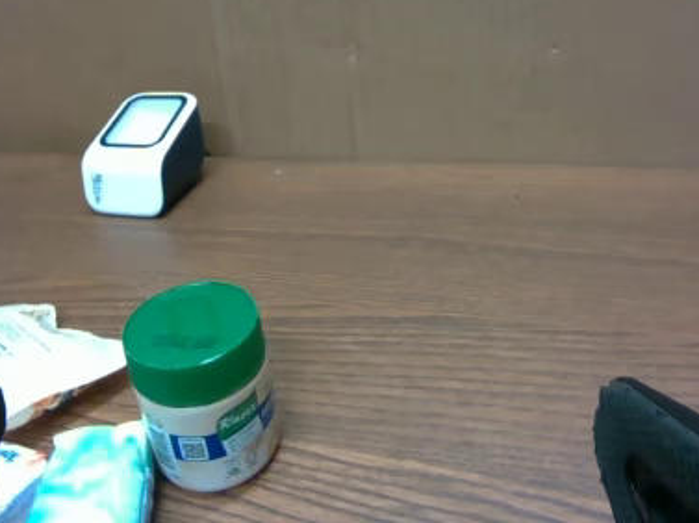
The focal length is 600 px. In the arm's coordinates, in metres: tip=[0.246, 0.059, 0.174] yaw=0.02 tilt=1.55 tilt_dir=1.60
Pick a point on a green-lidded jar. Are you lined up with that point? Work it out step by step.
Green-lidded jar: at (193, 338)
Where the gripper would land if lowered vertically: below the picture
Error right in the picture: about -0.065 m
Error up in the picture: about 0.147 m
Picture right, in the arm's axes = (cos(yaw), sin(yaw)) = (cos(0.02), sin(0.02)) = (1.000, 0.020)
Picture up, in the arm's axes = (-sin(yaw), cos(yaw)) = (-0.020, 1.000)
Move = error right * picture right + error up * picture up = -0.065 * (1.000, 0.020) + 0.147 * (-0.020, 1.000) = (-0.068, 0.146) m
New position = tip + move = (0.246, 0.059) + (-0.068, 0.146) = (0.178, 0.205) m
Length of the move = sqrt((-0.068)^2 + 0.146^2) = 0.161 m
Lined up (within 0.02 m)? 0.161 >= 0.02, so no
